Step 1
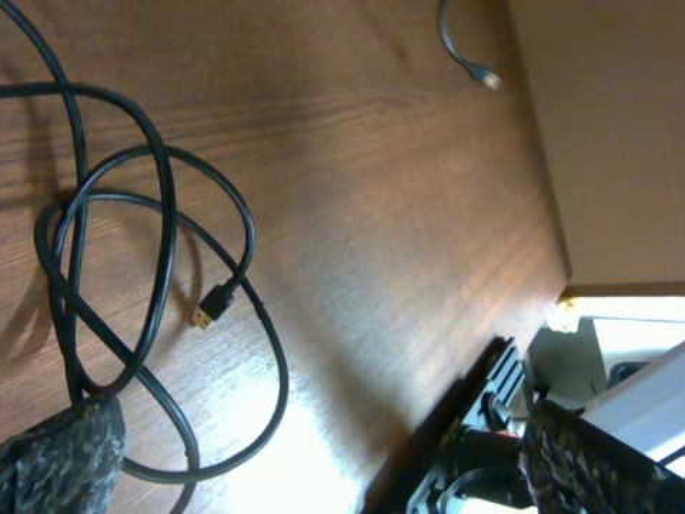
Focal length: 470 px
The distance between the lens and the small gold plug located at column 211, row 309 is 286 millimetres.
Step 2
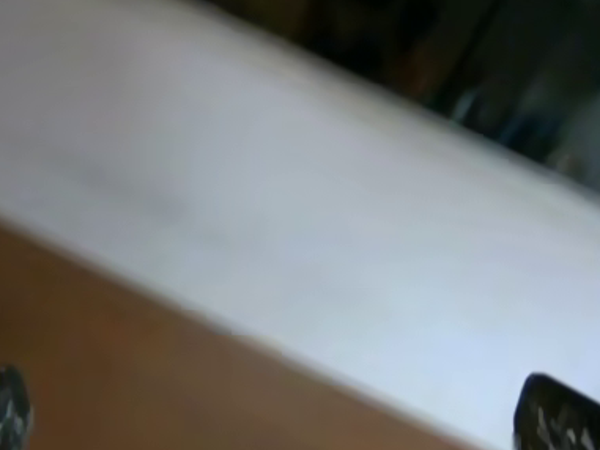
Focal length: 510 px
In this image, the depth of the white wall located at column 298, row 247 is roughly 704 millimetres.
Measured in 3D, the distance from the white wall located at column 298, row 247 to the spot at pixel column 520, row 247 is 290 millimetres.
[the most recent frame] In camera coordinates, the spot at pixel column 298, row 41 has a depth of 683 millimetres.
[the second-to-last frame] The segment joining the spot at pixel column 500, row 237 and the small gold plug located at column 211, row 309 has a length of 484 millimetres.
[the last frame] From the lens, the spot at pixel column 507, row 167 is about 640 millimetres away.
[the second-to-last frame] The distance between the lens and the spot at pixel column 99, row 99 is 244 millimetres.
